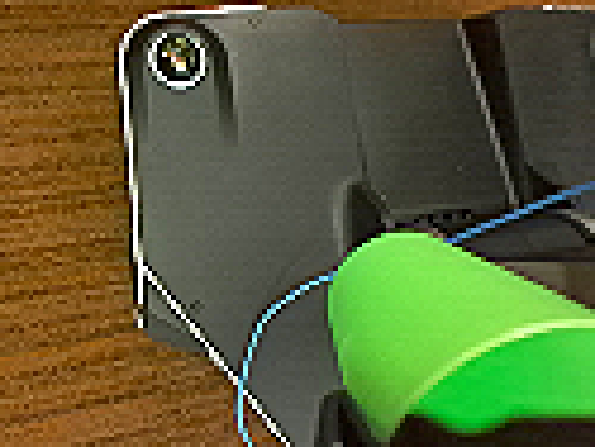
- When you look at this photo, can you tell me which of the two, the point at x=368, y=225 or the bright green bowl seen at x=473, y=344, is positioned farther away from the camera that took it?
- I'd go with the point at x=368, y=225.
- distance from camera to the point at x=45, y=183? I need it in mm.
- Somewhere near 637 mm.
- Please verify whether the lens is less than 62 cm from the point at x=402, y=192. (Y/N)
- Y
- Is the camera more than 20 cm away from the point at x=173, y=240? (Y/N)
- Y
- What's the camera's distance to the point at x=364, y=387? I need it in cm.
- Looks like 12.0 cm.
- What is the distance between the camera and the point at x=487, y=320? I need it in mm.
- I'd estimate 108 mm.
